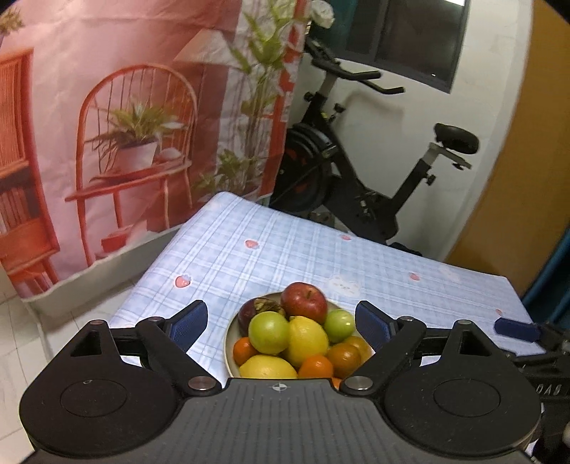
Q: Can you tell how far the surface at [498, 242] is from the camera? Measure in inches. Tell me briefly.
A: From the viewpoint of this photo, the surface at [498, 242] is 24.1 inches away.
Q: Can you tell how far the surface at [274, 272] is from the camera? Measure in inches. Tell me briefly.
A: From the viewpoint of this photo, the surface at [274, 272] is 18.0 inches away.
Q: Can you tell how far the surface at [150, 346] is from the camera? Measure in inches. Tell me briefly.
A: From the viewpoint of this photo, the surface at [150, 346] is 3.0 inches away.
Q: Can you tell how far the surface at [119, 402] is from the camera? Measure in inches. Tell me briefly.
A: From the viewpoint of this photo, the surface at [119, 402] is 1.8 inches away.
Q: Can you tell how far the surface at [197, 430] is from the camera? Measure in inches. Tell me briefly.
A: From the viewpoint of this photo, the surface at [197, 430] is 1.7 inches away.
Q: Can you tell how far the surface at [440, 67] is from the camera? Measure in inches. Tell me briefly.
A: From the viewpoint of this photo, the surface at [440, 67] is 39.6 inches away.
